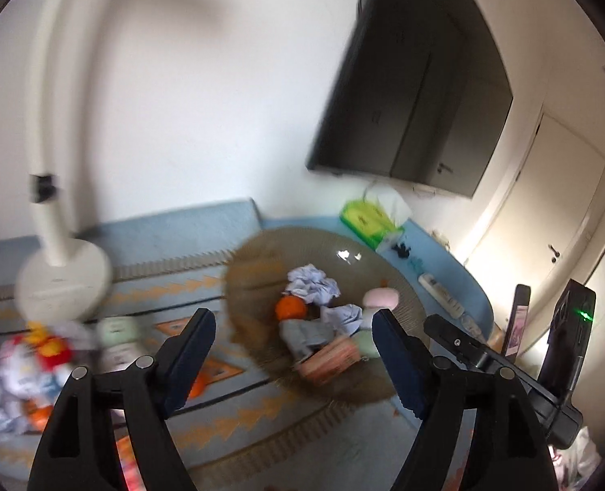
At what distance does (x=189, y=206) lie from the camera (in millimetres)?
390

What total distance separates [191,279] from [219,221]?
5.15 inches

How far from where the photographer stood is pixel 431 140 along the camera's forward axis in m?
0.504

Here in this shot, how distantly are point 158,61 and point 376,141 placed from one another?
0.383m

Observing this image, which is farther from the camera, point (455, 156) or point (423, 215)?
point (423, 215)

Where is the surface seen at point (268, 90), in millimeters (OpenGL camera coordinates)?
(-51, 243, -335)

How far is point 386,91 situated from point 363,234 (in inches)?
13.22

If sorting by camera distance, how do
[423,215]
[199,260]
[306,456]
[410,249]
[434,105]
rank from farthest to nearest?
[423,215] > [410,249] > [434,105] > [199,260] > [306,456]

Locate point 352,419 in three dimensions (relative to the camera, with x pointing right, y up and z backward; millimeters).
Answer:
(73, -244, -284)

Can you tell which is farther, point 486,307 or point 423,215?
point 423,215

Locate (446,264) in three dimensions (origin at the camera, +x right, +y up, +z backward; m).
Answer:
(0.340, -0.046, -0.520)

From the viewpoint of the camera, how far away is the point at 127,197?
0.312 metres

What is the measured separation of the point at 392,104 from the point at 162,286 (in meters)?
0.480

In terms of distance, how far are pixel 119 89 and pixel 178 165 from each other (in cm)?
15.6

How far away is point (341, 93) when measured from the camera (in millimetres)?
325

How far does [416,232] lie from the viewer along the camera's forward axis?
565 millimetres

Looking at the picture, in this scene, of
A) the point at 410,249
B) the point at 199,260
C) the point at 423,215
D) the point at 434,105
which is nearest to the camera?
the point at 199,260

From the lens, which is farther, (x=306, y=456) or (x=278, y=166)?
(x=278, y=166)

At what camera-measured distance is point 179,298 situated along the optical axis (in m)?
0.291

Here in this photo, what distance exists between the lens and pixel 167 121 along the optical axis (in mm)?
281

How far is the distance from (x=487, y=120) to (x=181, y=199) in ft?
3.134

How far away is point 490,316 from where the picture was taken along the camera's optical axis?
1.396 ft

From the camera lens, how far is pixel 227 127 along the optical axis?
341 millimetres
